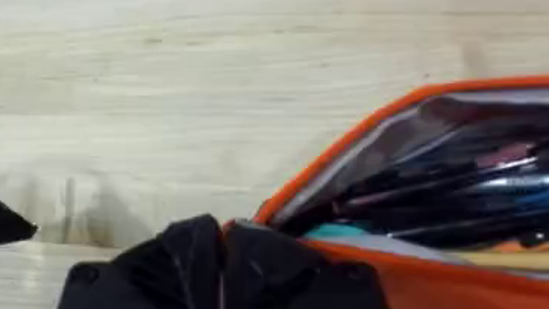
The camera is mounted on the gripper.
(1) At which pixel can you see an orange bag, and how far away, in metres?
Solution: [513, 305], 0.217 meters
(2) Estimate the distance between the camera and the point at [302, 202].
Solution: 0.237 meters
